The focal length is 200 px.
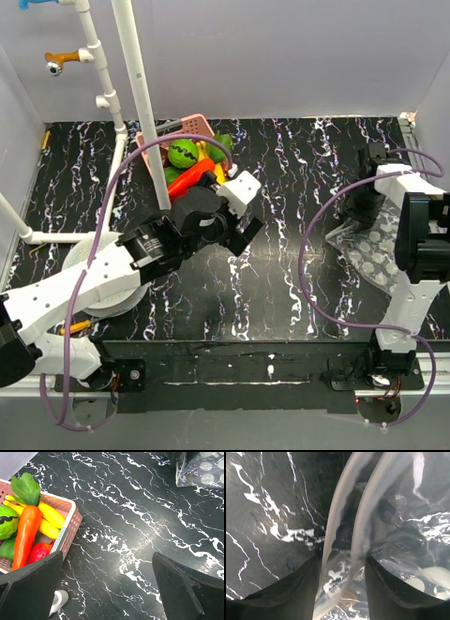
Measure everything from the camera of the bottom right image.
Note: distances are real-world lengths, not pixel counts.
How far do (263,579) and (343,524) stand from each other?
95 millimetres

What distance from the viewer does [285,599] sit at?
7.0cm

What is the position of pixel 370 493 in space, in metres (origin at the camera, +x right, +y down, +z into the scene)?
(0.019, -0.025, 0.116)

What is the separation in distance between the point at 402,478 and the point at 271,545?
10.3 centimetres

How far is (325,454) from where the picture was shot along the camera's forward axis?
4.15 inches

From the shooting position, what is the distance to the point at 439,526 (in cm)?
12.7

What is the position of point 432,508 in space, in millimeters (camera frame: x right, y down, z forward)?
(58, -17, 119)

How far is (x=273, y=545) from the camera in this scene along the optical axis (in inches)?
5.89

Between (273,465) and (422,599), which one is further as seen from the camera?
(273,465)

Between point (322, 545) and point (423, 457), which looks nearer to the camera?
point (423, 457)

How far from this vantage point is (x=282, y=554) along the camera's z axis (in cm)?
15.4

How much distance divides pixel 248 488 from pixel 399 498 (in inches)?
3.64

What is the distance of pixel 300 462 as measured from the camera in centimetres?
10.9

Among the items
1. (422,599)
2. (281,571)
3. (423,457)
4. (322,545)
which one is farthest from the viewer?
(281,571)

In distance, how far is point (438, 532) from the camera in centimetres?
13.0

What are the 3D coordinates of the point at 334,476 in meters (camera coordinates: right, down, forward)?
(-0.002, -0.034, 0.113)

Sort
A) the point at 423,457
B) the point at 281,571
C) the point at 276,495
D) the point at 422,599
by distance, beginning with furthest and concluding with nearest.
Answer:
1. the point at 281,571
2. the point at 276,495
3. the point at 423,457
4. the point at 422,599

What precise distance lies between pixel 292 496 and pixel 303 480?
1.3 centimetres

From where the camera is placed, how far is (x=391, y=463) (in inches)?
4.12

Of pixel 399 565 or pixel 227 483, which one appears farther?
pixel 399 565

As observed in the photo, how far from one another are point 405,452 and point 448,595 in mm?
131

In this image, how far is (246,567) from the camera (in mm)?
167

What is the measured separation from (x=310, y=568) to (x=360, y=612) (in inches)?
4.17
